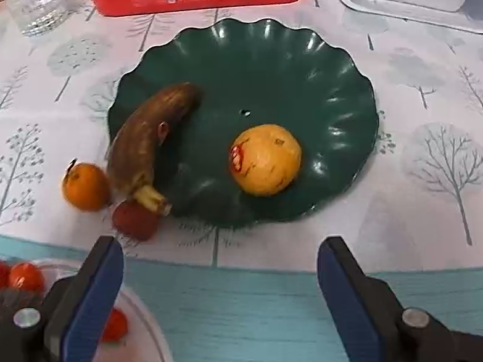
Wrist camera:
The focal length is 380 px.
If you faced the camera, which of your ears, right or left, would be nearer to the cherry tomato at 24,277?
right
If a sideways scanning beam hits the cherry tomato at 24,277 after the small yellow citrus at 264,155, is it travelling toward the left or right?
left
Counting pixel rows from the top of the image, which of the small yellow citrus at 264,155 or the cherry tomato at 24,277 has the lower row index?
the small yellow citrus
